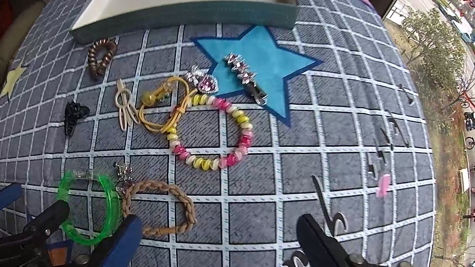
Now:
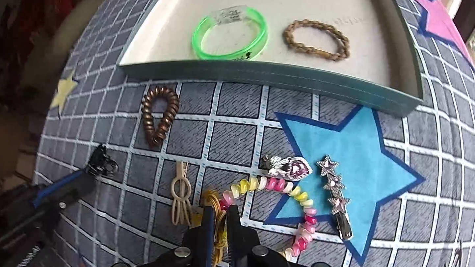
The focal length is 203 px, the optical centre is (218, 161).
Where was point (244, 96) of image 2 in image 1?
[166, 33]
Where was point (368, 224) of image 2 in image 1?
[281, 92]
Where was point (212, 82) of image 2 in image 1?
[142, 31]
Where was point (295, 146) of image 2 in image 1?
[205, 52]
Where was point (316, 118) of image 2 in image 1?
[220, 35]
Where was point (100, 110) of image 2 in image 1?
[49, 76]
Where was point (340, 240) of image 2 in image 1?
[259, 106]
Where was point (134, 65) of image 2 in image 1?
[84, 26]
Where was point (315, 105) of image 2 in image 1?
[218, 29]
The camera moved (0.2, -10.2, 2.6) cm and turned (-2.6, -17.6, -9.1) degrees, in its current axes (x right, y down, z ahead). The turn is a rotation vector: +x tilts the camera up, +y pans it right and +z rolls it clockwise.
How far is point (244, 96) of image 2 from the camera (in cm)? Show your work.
Same point in image 1: (166, 33)
Lens distortion: too large to triangulate
Estimated depth ≈ 16.4 cm
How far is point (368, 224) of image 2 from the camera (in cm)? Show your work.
Same point in image 1: (281, 92)
Lens distortion: too large to triangulate
Estimated depth ≈ 11.4 cm
